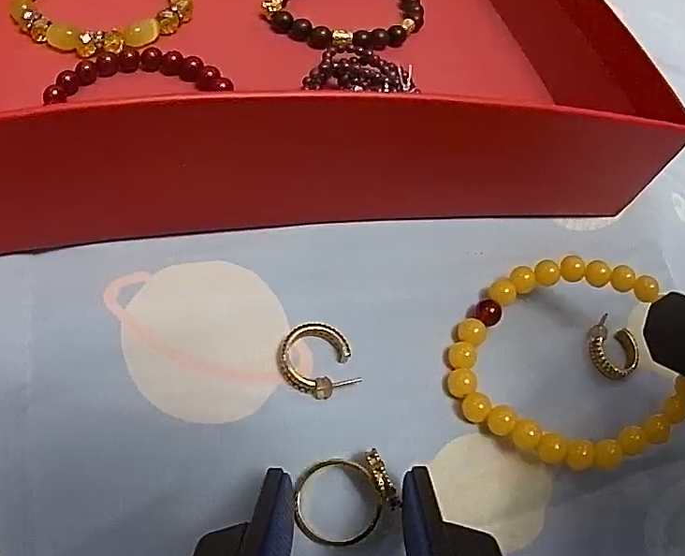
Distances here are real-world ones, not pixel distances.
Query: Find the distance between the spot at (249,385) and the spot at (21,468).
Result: Estimated: 5.8cm.
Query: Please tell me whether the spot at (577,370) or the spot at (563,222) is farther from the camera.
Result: The spot at (563,222) lies farther out.
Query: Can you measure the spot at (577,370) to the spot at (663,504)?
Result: Best guess: 4.9cm.
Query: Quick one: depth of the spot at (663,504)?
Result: Roughly 13.9cm from the viewpoint.
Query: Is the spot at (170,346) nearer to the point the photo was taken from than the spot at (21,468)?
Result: no
